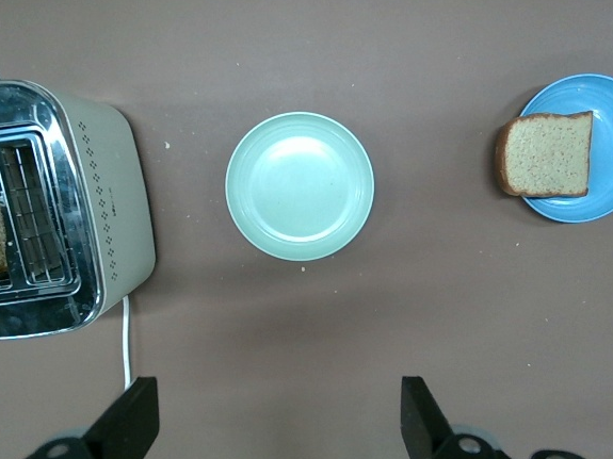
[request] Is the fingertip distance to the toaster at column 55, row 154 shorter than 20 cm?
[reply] No
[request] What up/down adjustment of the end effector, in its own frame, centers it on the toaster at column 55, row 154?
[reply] Up: 11.2 cm
